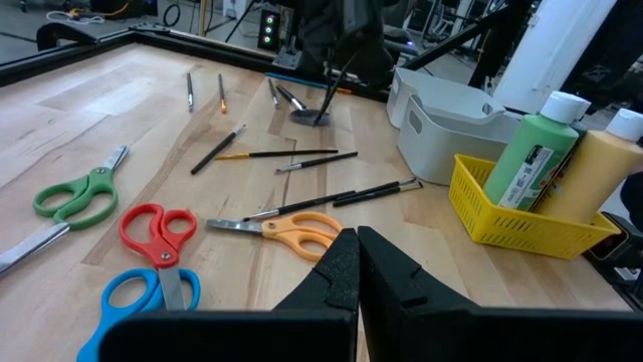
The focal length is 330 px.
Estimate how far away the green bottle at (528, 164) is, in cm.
30.0
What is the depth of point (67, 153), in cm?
31.9
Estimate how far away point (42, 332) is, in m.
0.18
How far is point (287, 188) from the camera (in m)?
0.36
